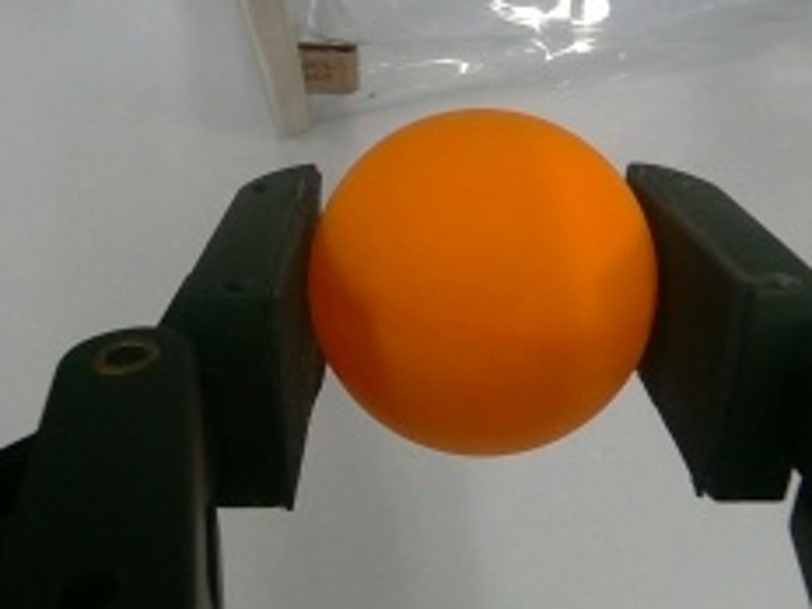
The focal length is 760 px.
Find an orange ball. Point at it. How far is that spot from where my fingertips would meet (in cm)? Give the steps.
Where the fingertips would meet: at (478, 303), depth ≈ 11.2 cm
Orange ball: at (484, 260), depth ≈ 8.9 cm
Forward = object depth − fingertip depth = 8.9 − 11.2 = -2.3 cm
Right of the fingertips ≈ -0.1 cm
Down from the fingertips ≈ -0.7 cm
Straight-line distance = √(forward² + right² + down²) = √((-2.3)² + (-0.1)² + (-0.7)²) = 2.4 cm
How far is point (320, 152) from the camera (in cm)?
27.4
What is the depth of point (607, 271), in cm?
9.0
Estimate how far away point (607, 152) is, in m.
0.27
